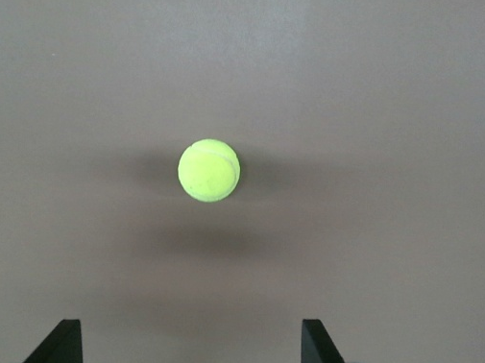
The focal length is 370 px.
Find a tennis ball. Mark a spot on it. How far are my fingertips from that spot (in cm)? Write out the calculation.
Where the fingertips would meet: at (192, 325), depth ≈ 16.4 cm
Tennis ball: at (207, 170), depth ≈ 37.4 cm
Ahead = object depth - fingertip depth = 37.4 - 16.4 = 21.0 cm
Right of the fingertips ≈ 0.2 cm
Down from the fingertips ≈ -7.7 cm
Distance = √(ahead² + right² + down²) = √(21.0² + 0.2² + (-7.7)²) = 22.4 cm
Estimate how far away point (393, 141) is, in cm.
41.1
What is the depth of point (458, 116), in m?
0.40
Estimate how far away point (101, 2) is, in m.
0.39
